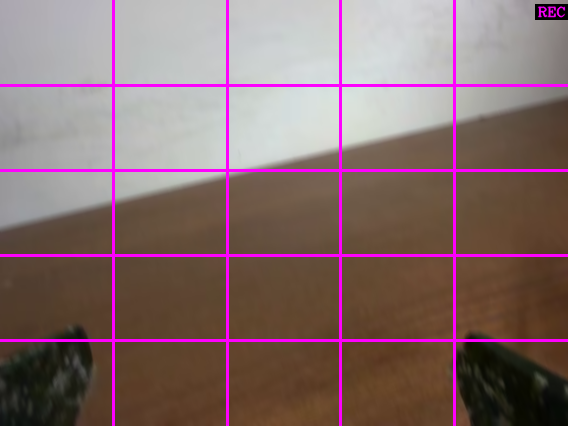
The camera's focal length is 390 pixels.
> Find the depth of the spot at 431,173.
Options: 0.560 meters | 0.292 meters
0.560 meters
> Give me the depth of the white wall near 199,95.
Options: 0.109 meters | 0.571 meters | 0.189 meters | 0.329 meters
0.571 meters
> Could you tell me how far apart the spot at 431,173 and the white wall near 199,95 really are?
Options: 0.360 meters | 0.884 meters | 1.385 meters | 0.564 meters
0.360 meters
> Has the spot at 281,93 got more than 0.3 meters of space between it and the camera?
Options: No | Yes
Yes
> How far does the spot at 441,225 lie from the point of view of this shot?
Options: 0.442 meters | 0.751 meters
0.442 meters
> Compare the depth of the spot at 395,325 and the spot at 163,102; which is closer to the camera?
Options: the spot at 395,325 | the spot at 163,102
the spot at 395,325
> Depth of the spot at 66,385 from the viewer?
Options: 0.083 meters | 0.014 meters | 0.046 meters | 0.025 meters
0.083 meters
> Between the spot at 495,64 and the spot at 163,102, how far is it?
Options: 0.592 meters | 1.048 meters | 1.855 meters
0.592 meters
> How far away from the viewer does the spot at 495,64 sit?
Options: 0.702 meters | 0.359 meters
0.702 meters
